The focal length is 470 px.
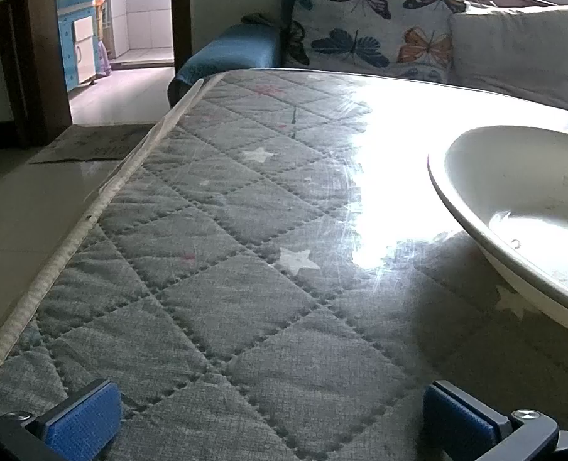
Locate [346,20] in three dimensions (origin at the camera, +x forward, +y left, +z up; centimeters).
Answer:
(146.5, -21.1, 71.2)

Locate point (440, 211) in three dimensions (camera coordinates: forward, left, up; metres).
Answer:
(0.263, -0.090, 0.012)

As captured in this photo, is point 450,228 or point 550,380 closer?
point 550,380

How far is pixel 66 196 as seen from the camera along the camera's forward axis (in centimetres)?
163.1

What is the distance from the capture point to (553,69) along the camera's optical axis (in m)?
1.417

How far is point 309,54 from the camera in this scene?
1.525m

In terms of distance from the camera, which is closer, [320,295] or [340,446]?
[340,446]

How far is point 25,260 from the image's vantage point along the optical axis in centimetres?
129.6

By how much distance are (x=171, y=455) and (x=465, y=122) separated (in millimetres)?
387

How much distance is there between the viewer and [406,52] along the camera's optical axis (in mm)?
1466

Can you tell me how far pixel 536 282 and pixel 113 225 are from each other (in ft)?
0.675

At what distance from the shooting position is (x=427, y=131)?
37.6cm

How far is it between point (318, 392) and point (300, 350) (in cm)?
2.1

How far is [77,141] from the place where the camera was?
82.24 inches

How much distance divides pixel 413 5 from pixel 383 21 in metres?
0.122

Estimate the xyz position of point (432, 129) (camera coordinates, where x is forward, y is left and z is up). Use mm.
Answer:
(380, -126, 87)

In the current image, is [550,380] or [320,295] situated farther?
[320,295]

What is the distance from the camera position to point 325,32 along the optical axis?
4.893ft

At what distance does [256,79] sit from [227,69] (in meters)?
0.646

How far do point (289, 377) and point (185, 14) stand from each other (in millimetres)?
1915

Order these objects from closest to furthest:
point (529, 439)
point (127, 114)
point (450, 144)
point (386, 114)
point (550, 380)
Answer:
point (529, 439) < point (550, 380) < point (450, 144) < point (386, 114) < point (127, 114)

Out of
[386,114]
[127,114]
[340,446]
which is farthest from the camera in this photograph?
[127,114]

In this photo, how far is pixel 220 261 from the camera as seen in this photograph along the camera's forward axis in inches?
8.52
